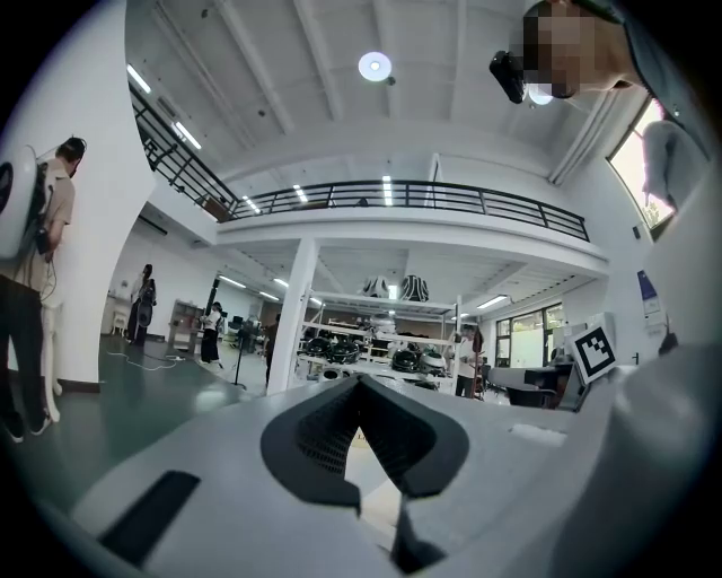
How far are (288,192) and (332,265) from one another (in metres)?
1.89

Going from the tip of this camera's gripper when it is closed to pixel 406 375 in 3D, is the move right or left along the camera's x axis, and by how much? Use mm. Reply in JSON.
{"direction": "right", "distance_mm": 518}

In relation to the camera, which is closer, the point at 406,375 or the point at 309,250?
the point at 406,375

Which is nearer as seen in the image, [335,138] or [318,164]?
[335,138]

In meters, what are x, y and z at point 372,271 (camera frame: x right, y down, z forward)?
(0.282, -0.419, 3.946)

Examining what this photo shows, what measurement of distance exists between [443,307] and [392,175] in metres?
5.07

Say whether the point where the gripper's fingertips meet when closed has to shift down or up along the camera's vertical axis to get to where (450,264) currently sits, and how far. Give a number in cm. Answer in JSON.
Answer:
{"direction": "up", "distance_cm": 51.0}

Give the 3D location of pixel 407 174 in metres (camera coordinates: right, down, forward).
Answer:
(1.533, -3.753, 4.837)

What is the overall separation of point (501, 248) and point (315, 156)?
4.18 m

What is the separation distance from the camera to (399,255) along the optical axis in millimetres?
3072

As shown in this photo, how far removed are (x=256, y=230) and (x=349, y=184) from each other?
1872 millimetres

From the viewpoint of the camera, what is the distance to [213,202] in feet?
9.55

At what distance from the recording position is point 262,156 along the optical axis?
373.0 cm

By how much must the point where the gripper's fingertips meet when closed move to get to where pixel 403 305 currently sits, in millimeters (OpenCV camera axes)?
(521, 145, 1964)

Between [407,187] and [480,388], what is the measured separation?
4.78m

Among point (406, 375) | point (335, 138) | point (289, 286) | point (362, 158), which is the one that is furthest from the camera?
point (362, 158)

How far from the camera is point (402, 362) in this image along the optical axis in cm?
192.7

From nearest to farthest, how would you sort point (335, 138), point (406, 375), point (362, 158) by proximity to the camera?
point (406, 375)
point (335, 138)
point (362, 158)

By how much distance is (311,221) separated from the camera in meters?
2.43

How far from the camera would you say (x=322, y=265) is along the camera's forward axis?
3.83m

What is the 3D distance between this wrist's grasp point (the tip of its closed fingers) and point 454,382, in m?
2.08

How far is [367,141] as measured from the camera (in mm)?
3157

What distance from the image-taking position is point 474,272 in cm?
301.9

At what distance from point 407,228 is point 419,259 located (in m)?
0.87

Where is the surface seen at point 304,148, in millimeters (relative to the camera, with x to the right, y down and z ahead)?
(-1422, -3546, 3447)

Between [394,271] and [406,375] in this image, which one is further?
[394,271]

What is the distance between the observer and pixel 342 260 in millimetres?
3623
